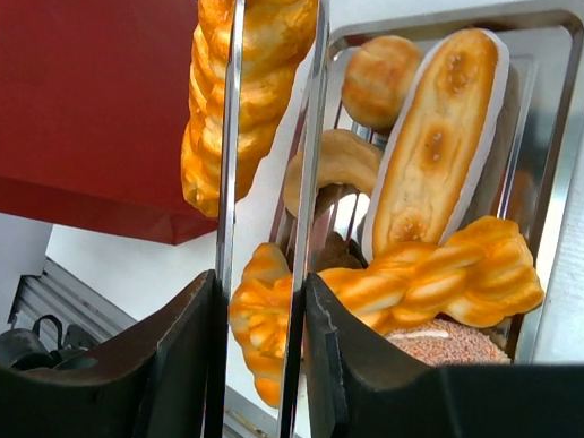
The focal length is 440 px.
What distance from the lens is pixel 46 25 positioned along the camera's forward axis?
38.4cm

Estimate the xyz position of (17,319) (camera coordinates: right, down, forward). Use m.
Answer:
(-0.523, 0.192, 0.818)

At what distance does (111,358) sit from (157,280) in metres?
0.54

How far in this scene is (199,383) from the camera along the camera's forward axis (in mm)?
94

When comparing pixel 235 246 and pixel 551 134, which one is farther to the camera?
pixel 235 246

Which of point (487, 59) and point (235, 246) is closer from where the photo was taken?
point (487, 59)

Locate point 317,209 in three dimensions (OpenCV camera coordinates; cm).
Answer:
(2.6, -0.9, 45.3)

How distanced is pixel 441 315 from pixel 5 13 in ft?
1.39

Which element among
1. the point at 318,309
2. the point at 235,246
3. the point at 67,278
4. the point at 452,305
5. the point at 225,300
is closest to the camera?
the point at 318,309

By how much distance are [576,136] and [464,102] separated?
0.271 feet

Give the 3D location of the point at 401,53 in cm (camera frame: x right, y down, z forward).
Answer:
(9.3, -14.0, 38.2)

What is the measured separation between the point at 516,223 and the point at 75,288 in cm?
67.8

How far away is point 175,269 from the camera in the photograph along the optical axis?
22.53 inches

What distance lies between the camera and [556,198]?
32.4 centimetres

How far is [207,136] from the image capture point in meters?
0.20

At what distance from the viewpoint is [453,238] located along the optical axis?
31.6cm

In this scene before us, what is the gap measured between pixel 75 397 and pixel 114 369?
0.92 inches

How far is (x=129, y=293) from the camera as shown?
626 millimetres

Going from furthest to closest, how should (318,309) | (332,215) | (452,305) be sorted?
(332,215) > (452,305) > (318,309)

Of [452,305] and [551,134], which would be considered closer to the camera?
[452,305]

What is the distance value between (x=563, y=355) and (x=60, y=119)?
43.4 centimetres

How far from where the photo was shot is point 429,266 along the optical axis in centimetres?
31.3

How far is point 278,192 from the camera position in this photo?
19.28 inches
